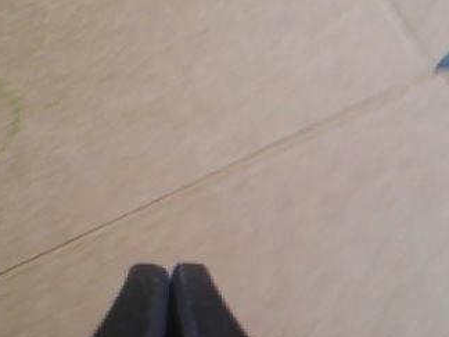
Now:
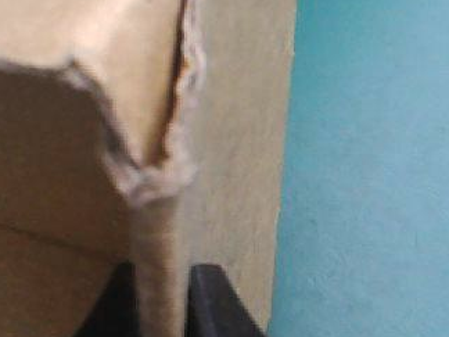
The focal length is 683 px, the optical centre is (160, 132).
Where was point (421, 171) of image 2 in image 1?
out of view
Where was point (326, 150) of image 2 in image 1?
out of view
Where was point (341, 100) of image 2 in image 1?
out of view
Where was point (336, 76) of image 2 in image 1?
out of view
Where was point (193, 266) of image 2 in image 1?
on the gripper
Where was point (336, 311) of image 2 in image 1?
out of view
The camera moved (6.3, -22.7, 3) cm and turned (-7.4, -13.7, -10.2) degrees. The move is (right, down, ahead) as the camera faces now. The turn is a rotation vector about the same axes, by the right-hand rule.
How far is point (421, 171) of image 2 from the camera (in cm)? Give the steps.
In image 1: out of view, so can't triangulate
Estimated depth ≈ 31.5 cm
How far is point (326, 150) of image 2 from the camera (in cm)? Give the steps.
In image 1: out of view, so can't triangulate
Estimated depth ≈ 32.5 cm
